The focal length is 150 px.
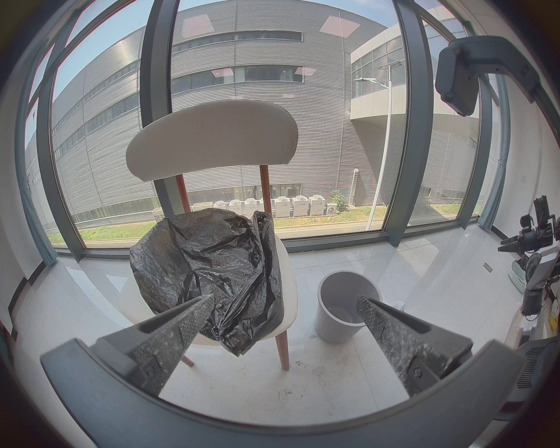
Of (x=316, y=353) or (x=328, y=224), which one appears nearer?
(x=316, y=353)

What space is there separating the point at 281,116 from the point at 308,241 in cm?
81.8

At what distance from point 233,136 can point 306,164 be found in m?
0.577

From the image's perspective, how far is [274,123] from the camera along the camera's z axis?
0.993ft

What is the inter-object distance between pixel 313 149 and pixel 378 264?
0.821 metres

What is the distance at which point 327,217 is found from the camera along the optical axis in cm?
100.6

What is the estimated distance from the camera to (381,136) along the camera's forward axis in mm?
765

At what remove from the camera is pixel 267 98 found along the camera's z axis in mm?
612

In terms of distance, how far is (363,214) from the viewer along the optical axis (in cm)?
103.2

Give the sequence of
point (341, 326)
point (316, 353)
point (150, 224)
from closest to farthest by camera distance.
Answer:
point (341, 326) → point (316, 353) → point (150, 224)

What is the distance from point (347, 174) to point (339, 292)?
0.685m

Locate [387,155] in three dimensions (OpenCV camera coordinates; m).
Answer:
(0.713, -0.460, 0.826)

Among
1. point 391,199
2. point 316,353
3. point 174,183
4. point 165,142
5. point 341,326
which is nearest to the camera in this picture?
point 165,142

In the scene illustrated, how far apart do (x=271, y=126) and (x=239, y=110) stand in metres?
0.083

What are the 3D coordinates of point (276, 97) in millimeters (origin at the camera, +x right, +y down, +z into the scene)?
(-17, -628, 616)

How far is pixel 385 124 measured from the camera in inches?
28.61

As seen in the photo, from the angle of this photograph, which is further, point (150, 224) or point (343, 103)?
point (150, 224)

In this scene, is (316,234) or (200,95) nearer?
(200,95)

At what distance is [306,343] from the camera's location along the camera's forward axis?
0.513m

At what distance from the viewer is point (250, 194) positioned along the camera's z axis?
87.2 cm

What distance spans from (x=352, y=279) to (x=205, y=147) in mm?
659

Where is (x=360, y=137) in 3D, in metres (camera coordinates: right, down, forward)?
(0.481, -0.518, 0.766)

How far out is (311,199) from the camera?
931 mm
